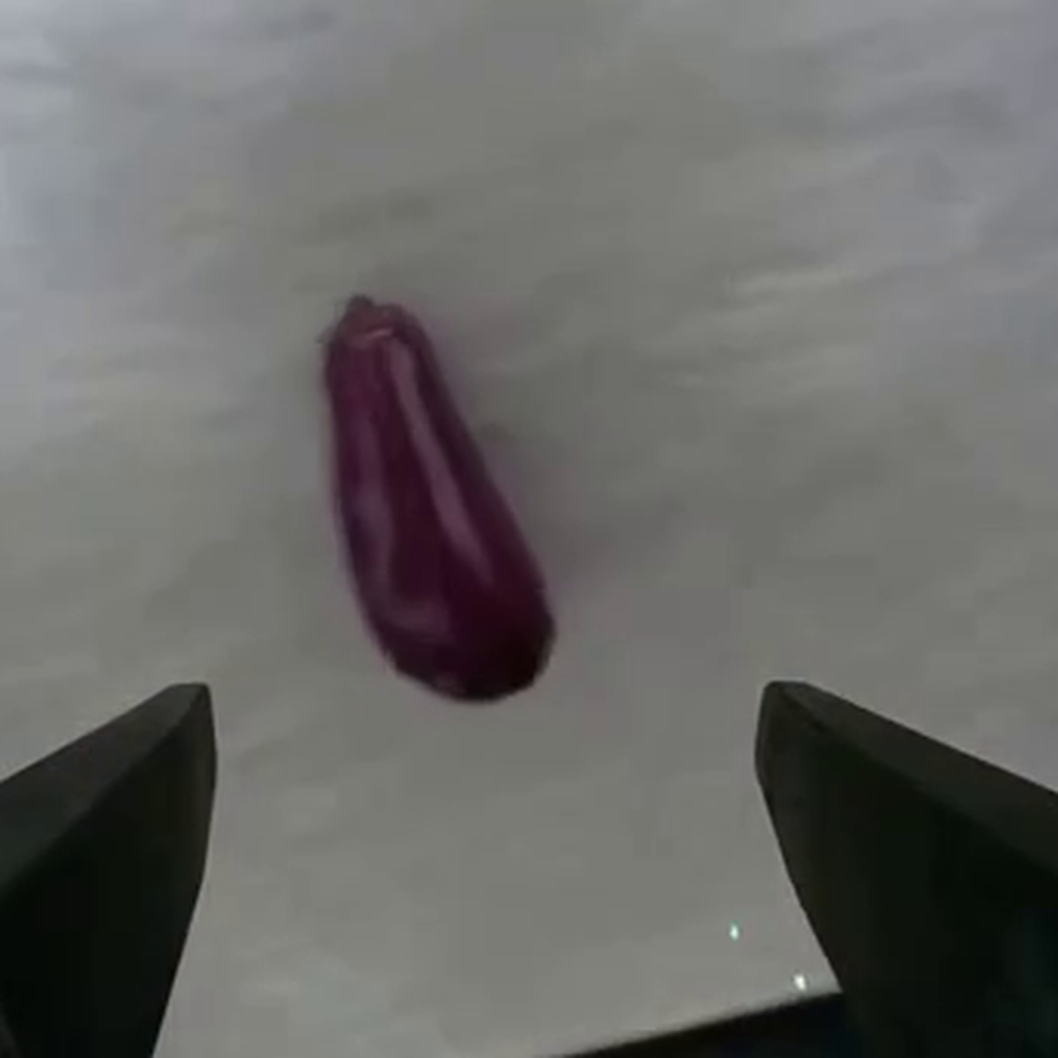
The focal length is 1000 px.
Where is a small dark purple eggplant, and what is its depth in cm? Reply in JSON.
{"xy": [433, 538], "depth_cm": 12.8}
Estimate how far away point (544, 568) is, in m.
0.157
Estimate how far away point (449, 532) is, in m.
0.128
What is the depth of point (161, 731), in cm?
9.2
